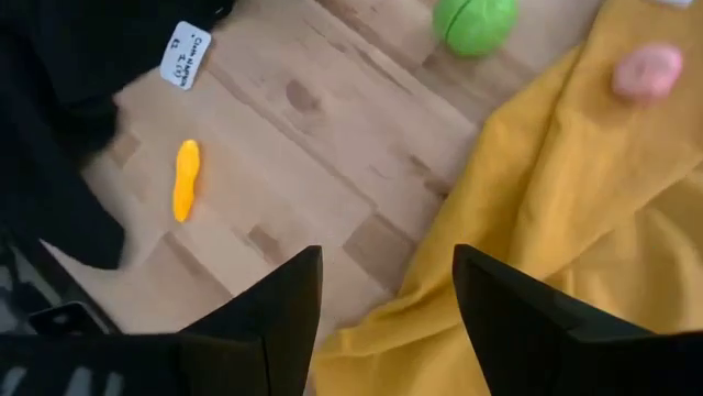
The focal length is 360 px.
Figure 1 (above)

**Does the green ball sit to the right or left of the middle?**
Right.

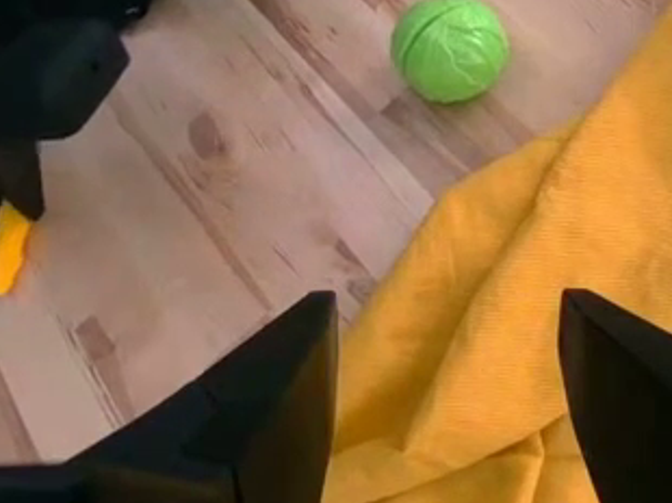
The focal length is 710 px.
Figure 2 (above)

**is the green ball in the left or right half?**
Right.

